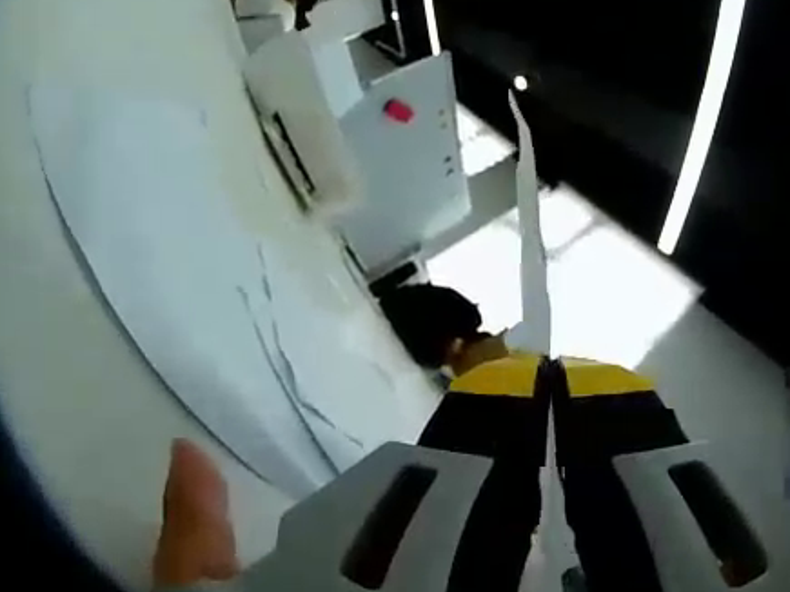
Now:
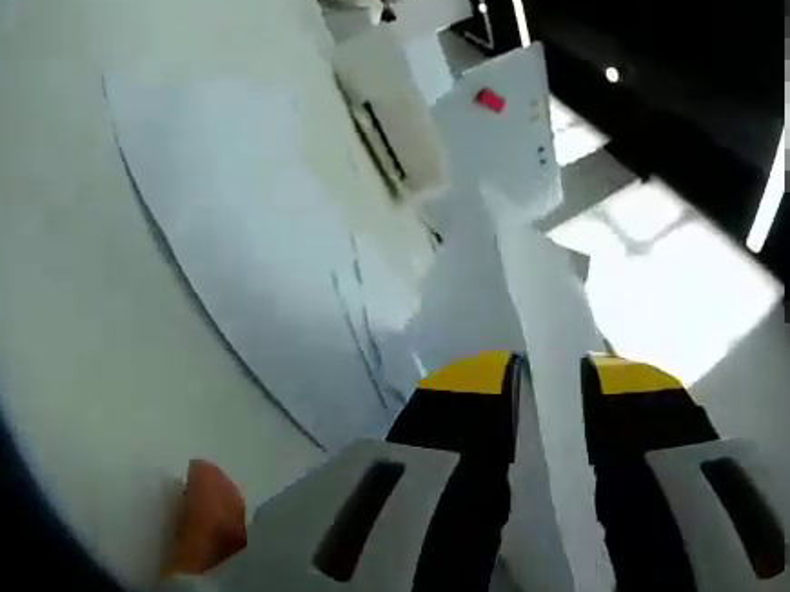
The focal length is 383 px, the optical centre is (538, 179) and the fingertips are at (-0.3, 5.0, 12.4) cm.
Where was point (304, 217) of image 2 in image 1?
[213, 231]
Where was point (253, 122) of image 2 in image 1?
[165, 134]
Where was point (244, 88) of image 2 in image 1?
[158, 99]
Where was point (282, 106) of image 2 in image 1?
[193, 119]
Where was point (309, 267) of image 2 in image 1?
[221, 284]
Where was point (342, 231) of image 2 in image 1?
[251, 247]
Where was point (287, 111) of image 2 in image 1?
[198, 123]
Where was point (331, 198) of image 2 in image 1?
[240, 213]
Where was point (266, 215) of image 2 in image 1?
[177, 229]
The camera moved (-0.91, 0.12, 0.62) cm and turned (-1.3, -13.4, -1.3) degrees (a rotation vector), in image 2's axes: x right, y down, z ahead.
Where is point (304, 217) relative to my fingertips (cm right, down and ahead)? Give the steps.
In image 1: (213, 231)
Lens distortion: too large to triangulate
Estimated depth ≈ 20.9 cm
Right of the camera ≈ -14.9 cm
Down from the camera ≈ 2.4 cm
Offset = (right, down, depth) − fingertips = (-14.9, 2.4, 20.9) − (-0.3, 5.0, 12.4) = (-14.6, -2.6, 8.5) cm
Would closing now pinch that exact spot? no
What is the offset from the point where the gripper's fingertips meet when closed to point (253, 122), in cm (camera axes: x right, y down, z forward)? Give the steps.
In image 1: (165, 134)
Lens distortion: too large to triangulate
Estimated depth ≈ 17.9 cm
Right of the camera ≈ -17.0 cm
Down from the camera ≈ -3.4 cm
Offset = (right, down, depth) − fingertips = (-17.0, -3.4, 17.9) − (-0.3, 5.0, 12.4) = (-16.7, -8.4, 5.5) cm
Would closing now pinch that exact spot? no
